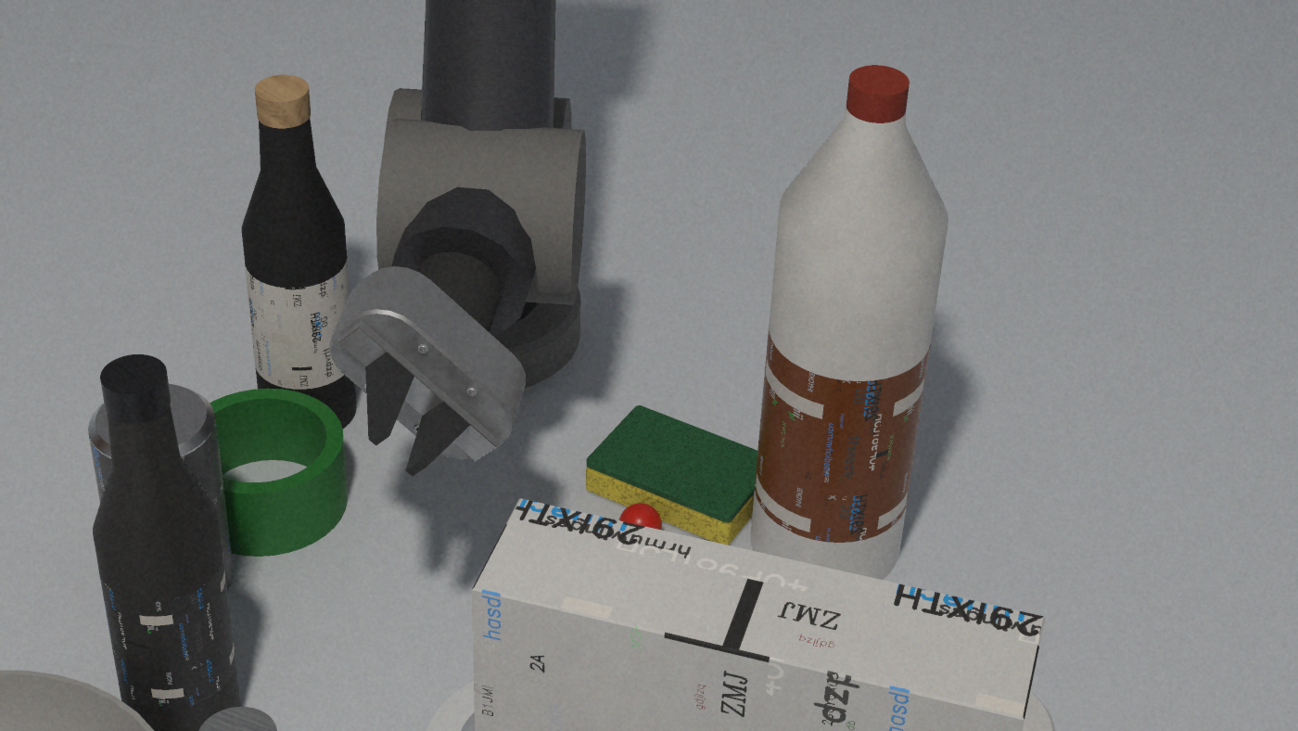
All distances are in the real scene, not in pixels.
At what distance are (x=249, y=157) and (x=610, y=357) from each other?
0.354 m

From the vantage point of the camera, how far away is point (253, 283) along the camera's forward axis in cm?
122.4

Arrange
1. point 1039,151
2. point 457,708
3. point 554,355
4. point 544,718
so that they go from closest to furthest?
point 544,718, point 457,708, point 554,355, point 1039,151

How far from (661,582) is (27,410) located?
0.667 meters

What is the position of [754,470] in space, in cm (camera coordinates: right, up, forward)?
(6.2, -6.2, 123.8)

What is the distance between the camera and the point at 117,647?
1.041 metres

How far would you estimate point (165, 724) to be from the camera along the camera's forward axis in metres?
1.061

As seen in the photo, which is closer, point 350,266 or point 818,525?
point 818,525

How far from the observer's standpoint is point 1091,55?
1.704 metres

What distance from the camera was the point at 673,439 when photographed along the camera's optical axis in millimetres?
1258

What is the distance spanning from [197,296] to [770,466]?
45.0 cm

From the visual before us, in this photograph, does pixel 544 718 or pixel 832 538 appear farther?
pixel 832 538

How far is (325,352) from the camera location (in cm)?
125.0

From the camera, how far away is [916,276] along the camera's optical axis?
106.7 cm

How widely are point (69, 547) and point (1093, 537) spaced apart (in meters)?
0.599

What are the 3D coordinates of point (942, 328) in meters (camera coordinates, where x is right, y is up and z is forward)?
(0.197, 0.025, 1.399)

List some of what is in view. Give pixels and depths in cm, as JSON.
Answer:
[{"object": "bottle", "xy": [160, 560], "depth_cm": 99.3}]

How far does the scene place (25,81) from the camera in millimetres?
1612
